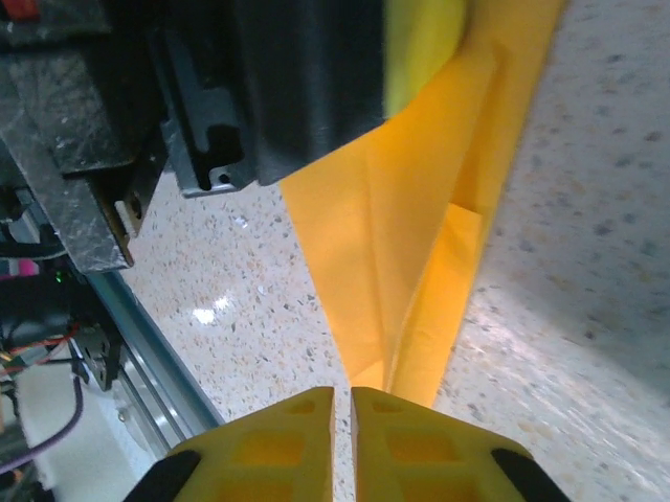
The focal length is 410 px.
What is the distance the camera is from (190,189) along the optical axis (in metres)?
0.105

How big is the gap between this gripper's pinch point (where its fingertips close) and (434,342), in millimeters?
54

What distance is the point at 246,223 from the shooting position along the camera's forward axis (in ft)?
0.657

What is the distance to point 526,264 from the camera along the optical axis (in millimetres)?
114

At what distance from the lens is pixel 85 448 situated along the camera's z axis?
470 mm

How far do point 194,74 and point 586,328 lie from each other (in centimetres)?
11.5

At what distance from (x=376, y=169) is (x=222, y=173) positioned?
0.058 meters

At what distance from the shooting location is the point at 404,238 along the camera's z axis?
0.459ft

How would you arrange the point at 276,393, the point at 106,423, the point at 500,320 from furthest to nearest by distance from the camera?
the point at 106,423, the point at 276,393, the point at 500,320

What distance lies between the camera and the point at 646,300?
3.79 inches

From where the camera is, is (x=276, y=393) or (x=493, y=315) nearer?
(x=493, y=315)

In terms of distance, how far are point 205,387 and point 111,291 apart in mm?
157

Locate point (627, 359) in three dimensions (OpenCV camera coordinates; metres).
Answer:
(0.072, 0.026, 0.100)

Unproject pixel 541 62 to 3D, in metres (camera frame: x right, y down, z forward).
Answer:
(0.053, -0.050, 0.104)

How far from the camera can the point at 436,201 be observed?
0.130m

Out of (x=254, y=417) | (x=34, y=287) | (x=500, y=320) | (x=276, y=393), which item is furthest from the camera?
(x=34, y=287)

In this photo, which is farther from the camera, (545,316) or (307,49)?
(545,316)

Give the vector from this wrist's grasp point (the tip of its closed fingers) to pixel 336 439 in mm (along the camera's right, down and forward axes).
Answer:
(-1, 45, 83)

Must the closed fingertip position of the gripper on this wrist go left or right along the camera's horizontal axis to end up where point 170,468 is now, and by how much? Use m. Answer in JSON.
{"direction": "left", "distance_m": 0.026}

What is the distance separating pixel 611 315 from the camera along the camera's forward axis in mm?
101

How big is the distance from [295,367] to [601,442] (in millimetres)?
121

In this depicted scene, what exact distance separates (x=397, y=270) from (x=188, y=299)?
0.515 feet

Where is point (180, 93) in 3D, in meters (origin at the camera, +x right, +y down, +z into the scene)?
(-0.035, -0.037, 0.093)

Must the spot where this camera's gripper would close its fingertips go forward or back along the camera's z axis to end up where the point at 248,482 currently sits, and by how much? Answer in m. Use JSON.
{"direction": "back", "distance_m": 0.034}

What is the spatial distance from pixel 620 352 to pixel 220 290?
0.183 metres

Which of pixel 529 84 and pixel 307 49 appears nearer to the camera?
pixel 307 49

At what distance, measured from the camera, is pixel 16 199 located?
0.105 meters
